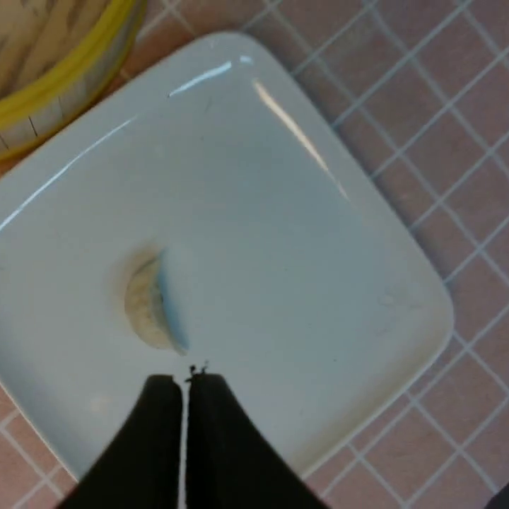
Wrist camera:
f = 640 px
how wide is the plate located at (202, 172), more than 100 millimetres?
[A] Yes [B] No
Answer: [A] Yes
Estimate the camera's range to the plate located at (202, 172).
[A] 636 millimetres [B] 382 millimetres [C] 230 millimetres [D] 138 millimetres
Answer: [B] 382 millimetres
